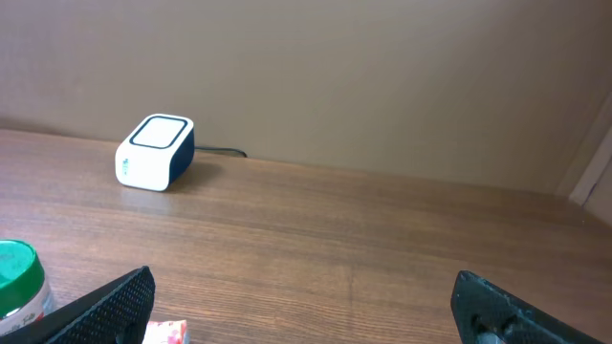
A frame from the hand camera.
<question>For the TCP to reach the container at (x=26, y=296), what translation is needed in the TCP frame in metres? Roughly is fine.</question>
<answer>left by 0.19, down by 0.10 and forward by 0.09</answer>
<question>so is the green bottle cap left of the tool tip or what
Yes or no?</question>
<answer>yes</answer>
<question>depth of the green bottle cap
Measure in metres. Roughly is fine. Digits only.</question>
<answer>0.21</answer>
